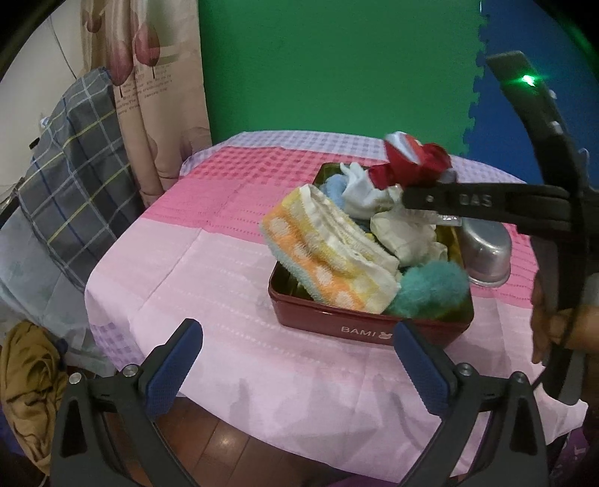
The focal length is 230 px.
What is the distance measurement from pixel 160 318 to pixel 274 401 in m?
0.150

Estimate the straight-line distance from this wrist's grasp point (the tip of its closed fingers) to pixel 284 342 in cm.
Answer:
7.9

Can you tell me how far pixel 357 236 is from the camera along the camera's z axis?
0.190 metres

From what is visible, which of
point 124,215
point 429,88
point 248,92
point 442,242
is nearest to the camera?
point 442,242

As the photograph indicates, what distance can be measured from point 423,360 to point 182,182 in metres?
0.498

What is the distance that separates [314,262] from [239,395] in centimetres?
12.9

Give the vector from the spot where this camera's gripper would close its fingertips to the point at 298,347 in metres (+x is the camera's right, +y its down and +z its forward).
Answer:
(0.001, 0.046, 0.061)

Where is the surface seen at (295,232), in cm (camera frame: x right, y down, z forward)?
(-0.2, -1.8, 18.1)

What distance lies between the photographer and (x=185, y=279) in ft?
0.826

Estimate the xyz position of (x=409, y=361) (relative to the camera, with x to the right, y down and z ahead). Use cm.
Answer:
(5.0, 4.7, 8.6)

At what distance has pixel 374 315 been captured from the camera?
6.25 inches

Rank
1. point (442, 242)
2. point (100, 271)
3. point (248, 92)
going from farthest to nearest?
point (248, 92) → point (100, 271) → point (442, 242)

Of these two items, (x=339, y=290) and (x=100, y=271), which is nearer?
(x=339, y=290)

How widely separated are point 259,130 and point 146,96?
1.149ft

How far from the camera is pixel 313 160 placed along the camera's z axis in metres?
0.440

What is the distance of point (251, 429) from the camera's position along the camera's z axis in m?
0.141

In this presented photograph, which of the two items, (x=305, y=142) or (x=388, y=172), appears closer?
(x=388, y=172)

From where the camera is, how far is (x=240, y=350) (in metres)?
0.191

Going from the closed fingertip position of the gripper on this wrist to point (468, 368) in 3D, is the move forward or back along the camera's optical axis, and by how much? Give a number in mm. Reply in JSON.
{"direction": "back", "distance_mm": 70}

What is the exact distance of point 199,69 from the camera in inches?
17.32

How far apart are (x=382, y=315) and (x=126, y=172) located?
2.908 feet

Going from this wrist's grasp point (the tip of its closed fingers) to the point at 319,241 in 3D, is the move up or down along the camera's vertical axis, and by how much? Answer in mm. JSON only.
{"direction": "up", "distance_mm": 46}

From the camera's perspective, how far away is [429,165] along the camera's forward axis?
0.473 feet

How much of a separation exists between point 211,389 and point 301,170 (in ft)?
1.241

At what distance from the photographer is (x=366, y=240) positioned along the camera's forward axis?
7.45 inches

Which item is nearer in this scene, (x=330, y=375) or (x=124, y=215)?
(x=330, y=375)

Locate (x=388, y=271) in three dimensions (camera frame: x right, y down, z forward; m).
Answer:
(0.073, 0.013, 0.175)
